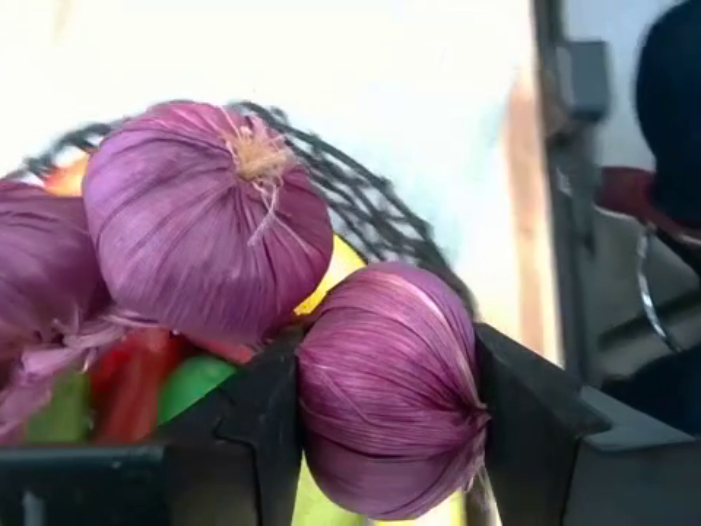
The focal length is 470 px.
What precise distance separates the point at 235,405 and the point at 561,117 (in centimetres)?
28.5

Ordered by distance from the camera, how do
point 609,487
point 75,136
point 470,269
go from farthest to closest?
point 470,269, point 75,136, point 609,487

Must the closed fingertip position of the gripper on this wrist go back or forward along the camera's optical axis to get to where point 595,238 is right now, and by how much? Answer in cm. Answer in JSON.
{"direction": "forward", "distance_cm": 19.7}

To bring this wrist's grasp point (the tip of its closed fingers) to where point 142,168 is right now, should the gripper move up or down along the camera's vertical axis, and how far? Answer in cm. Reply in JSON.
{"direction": "up", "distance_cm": 3.9}

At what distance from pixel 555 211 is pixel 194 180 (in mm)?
282

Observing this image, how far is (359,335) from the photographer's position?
3.43 inches

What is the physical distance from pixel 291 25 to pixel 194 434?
37.3 centimetres

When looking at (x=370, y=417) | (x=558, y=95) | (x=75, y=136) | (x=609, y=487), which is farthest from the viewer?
(x=558, y=95)

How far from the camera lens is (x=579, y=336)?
30.5 centimetres

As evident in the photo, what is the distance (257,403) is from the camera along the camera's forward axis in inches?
2.73

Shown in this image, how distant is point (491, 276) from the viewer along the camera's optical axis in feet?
1.040

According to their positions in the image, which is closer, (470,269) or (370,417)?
(370,417)

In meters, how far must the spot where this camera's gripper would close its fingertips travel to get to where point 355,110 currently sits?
0.274

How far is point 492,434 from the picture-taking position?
8.9cm

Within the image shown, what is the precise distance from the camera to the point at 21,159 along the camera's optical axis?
381 mm

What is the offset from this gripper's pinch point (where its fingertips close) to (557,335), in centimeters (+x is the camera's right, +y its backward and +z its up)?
(12.6, -19.7, -2.6)

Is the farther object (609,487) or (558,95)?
(558,95)

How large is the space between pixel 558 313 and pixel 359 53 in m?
0.234

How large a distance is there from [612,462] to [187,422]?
0.054 metres

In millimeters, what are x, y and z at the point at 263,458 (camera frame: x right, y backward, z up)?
(-13, -69, -29)

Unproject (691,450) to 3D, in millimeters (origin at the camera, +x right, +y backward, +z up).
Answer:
(33, -45, -18)

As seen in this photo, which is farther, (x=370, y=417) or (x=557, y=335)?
(x=557, y=335)

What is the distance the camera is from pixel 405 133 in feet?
1.118

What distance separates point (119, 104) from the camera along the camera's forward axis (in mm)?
376

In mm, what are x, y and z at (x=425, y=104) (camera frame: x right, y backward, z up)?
(54, -343, 114)

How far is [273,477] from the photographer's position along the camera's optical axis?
0.076m

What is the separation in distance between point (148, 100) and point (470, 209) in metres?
0.266
